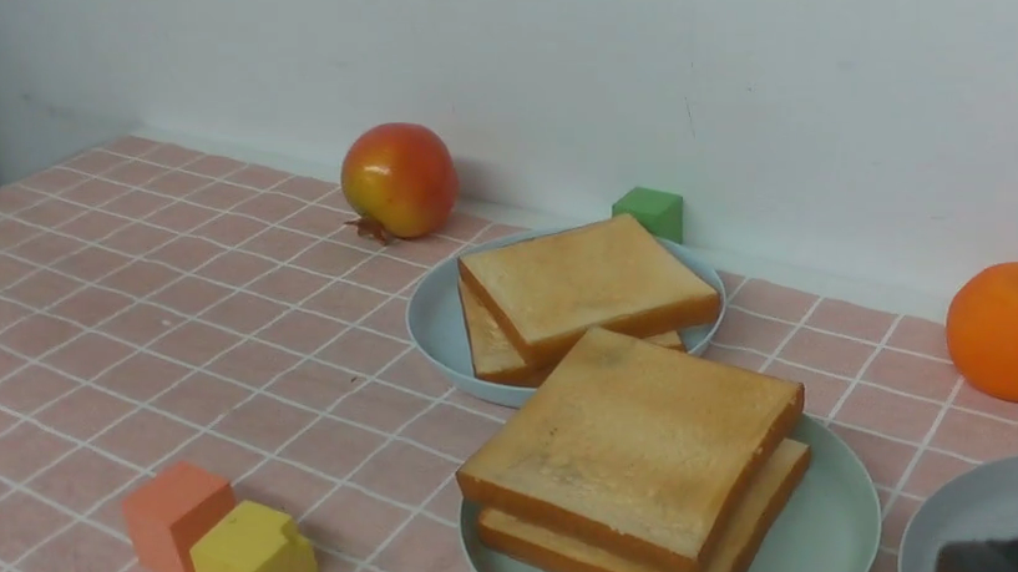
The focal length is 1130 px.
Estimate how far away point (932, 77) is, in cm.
61.4
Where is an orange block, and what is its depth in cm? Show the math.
Position in the image: (185, 501)
Opposite edges: (147, 566), (197, 467)
Apparent size = √((197 − 147)² + (566 − 467)²) = 111 px
Physical size ≈ 5.0 cm
Distance = focal length × physical size / apparent size = 1130 × 5.0 / 111 = 50.9 cm
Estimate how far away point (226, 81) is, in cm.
93.1
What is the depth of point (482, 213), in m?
0.821
